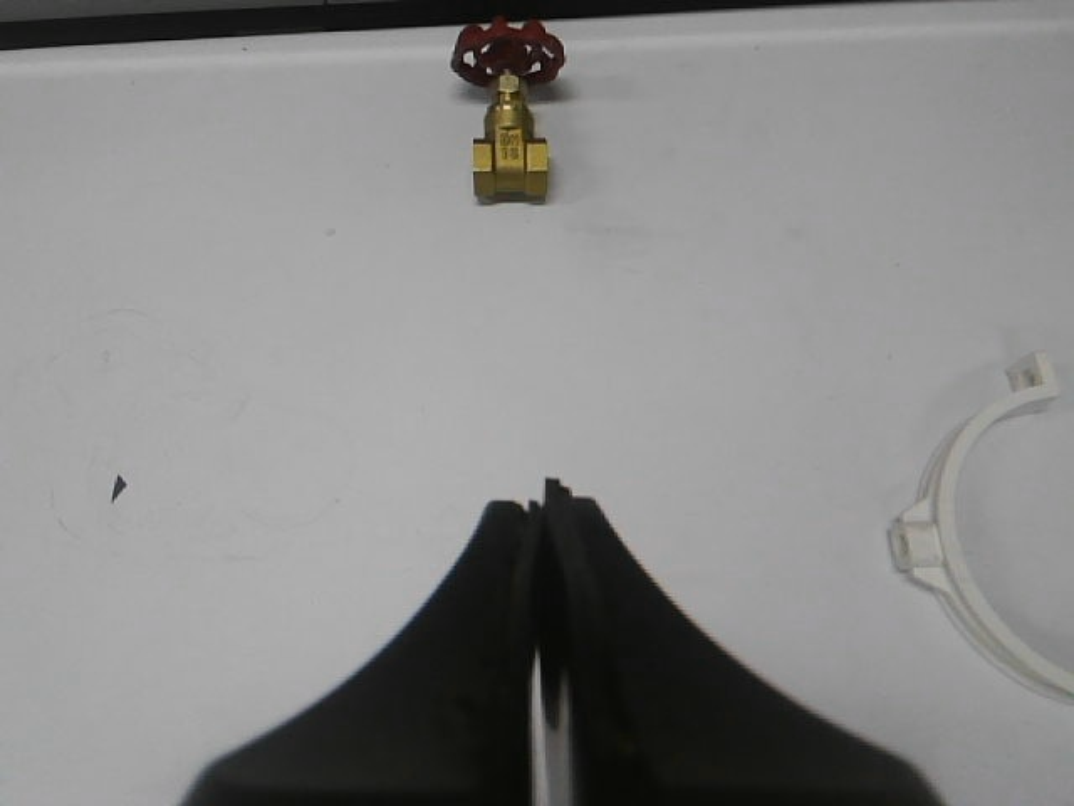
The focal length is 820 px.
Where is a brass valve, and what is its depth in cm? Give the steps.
Pixel: (509, 155)
Opposite edges: (510, 73), (510, 195)
Size in the image = 195 - 73 = 122 px
Physical size ≈ 5.5 cm
Distance = focal length * physical size / size in the image = 820 * 5.5 / 122 = 37.0 cm
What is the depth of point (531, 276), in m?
0.369
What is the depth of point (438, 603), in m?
0.090
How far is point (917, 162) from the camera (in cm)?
39.5
